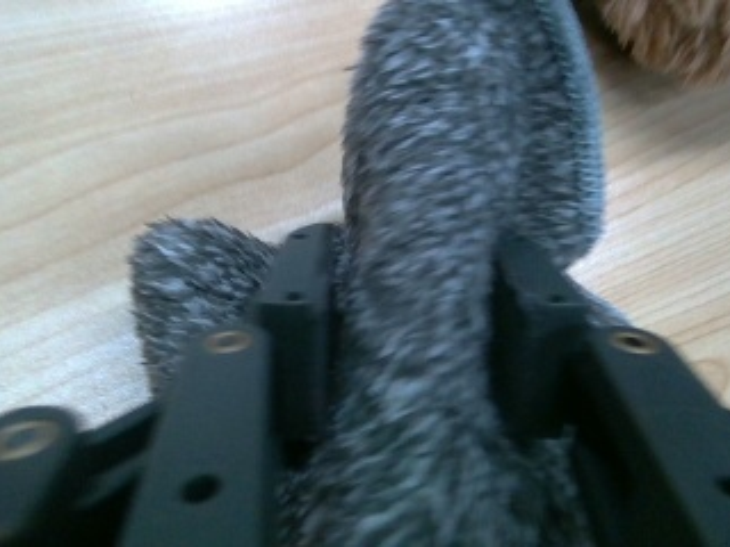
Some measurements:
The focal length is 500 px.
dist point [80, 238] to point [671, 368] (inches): 5
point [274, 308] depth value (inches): 3
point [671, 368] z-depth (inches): 3
